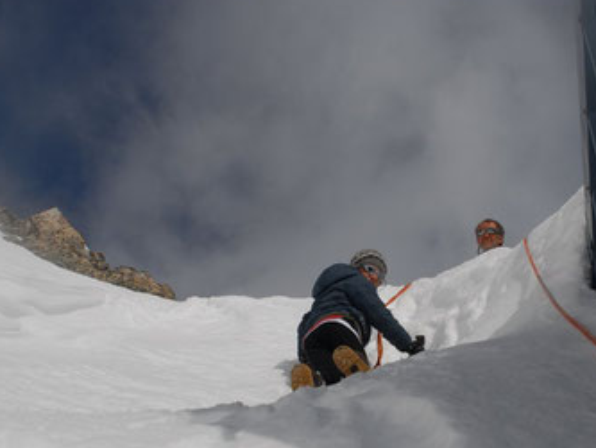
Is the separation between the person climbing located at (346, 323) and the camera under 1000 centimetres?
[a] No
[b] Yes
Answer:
b
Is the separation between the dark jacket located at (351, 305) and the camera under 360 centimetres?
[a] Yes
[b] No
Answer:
b
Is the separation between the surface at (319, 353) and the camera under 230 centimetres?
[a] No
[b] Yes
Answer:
a
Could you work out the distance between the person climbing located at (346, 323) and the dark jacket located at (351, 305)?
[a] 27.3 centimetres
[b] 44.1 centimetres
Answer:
a
